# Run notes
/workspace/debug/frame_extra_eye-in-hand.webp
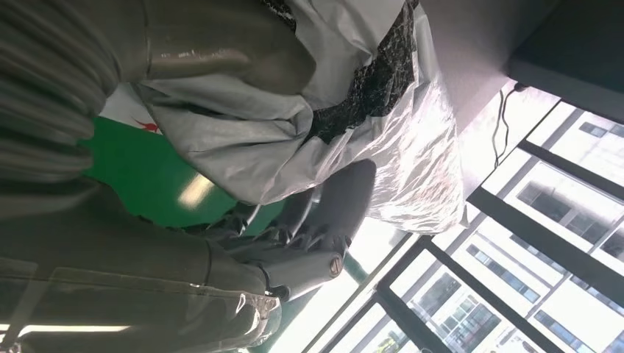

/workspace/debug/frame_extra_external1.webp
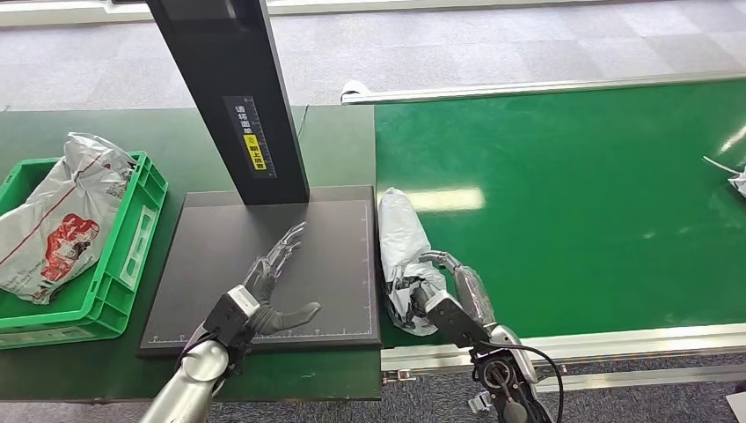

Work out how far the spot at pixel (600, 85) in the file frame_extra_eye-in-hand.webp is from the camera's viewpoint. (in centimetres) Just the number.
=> 30.5
